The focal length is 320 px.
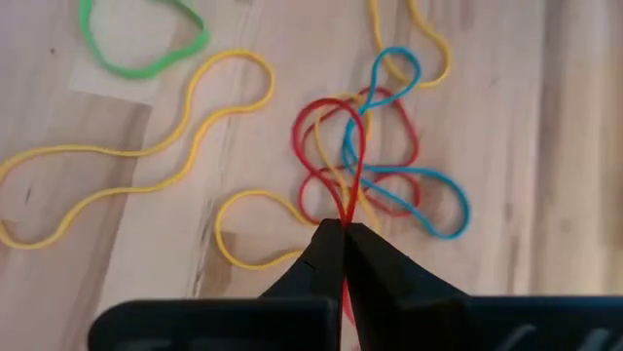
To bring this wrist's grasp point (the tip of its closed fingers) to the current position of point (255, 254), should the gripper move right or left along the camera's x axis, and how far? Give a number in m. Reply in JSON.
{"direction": "left", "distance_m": 0.041}

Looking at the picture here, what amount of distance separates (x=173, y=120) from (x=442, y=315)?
0.160m

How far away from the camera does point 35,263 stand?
0.145 meters

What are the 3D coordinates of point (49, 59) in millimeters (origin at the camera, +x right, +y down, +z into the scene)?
(-137, -60, 160)

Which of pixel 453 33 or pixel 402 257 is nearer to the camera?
pixel 402 257

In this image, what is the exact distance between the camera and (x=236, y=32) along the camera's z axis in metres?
0.176

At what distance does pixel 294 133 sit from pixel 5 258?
0.483 feet

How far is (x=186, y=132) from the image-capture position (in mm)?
164

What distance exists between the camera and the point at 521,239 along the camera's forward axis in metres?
0.177

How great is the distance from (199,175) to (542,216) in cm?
19.4

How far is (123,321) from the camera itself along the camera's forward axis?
3.5 cm

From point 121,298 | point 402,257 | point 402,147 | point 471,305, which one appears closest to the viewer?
point 471,305

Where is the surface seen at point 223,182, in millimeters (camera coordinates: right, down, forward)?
(-48, 3, 162)

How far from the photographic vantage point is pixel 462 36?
19.4cm

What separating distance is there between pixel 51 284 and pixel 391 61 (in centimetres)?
20.8

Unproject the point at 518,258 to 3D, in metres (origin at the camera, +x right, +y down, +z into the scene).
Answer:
(0.113, 0.046, 0.175)

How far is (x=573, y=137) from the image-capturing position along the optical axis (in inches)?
7.57

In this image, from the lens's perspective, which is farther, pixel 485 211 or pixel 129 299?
pixel 485 211

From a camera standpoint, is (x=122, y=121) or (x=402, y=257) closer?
(x=402, y=257)

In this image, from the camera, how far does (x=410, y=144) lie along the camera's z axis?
0.178 metres

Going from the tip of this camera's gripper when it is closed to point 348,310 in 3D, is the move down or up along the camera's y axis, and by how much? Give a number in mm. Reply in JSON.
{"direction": "down", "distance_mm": 48}

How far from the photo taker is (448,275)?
0.169 metres

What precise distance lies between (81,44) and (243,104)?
0.295ft

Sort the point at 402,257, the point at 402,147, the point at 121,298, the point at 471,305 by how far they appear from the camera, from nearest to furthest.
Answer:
the point at 471,305 → the point at 402,257 → the point at 121,298 → the point at 402,147

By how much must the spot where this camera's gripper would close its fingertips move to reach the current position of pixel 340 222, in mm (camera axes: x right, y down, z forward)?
(-3, -3, -5)

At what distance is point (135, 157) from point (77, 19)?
8.2 centimetres

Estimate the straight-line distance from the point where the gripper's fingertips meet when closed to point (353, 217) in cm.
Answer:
5.9
